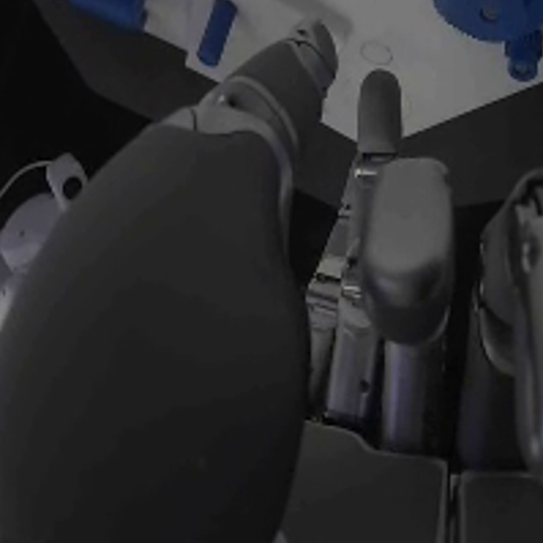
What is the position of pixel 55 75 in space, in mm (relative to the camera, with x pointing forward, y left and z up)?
(1076, 760, 534)

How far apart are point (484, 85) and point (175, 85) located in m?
0.360

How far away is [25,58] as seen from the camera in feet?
3.440

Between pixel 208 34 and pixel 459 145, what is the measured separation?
23.2 cm

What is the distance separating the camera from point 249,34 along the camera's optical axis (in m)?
0.244

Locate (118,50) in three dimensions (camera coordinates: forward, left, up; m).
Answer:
(0.393, 0.189, 0.214)

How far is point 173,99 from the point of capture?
0.487m

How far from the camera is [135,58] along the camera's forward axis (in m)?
0.403

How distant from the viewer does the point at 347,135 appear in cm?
37.1

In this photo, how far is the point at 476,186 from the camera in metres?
0.358

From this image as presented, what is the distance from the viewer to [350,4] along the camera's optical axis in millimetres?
199

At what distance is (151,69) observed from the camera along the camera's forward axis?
41.8 cm

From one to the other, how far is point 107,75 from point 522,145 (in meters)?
0.535

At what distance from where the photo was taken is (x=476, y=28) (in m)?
0.149

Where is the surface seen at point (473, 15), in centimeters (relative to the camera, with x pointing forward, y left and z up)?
(14.2, -9.8, 9.4)
